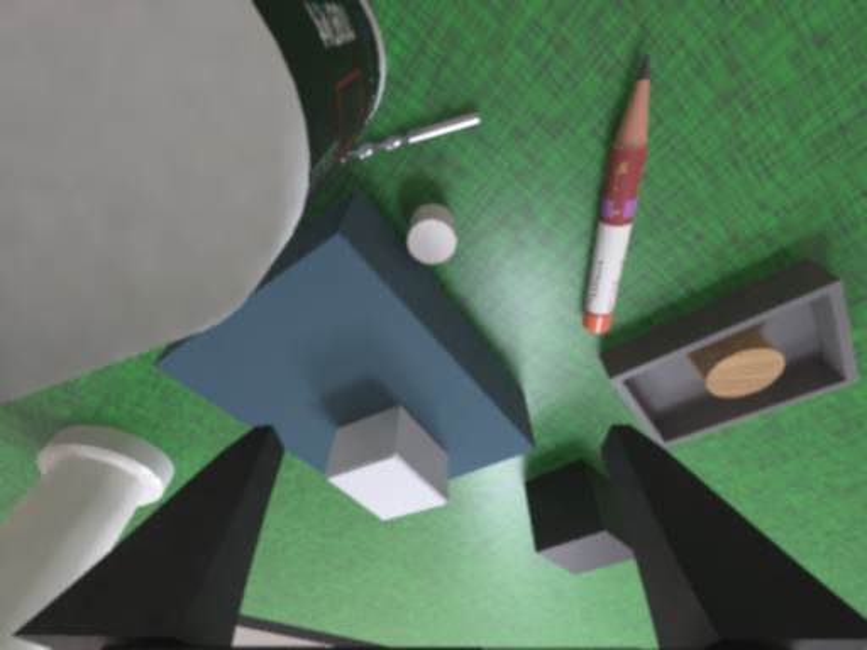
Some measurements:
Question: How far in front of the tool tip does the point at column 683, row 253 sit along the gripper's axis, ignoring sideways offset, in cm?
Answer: Around 11.2 cm to go.

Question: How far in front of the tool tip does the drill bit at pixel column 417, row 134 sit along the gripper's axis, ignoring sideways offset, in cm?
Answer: Something like 11.1 cm.

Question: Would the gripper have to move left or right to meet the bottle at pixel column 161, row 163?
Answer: Left for the bottle at pixel column 161, row 163.

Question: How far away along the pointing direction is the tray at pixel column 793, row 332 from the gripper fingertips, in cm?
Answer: 10.7 cm ahead.

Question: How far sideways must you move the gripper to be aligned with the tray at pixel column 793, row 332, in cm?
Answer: Close to 20.5 cm right.

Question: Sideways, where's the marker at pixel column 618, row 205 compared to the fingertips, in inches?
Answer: 3.1 in right to line up with the marker at pixel column 618, row 205.

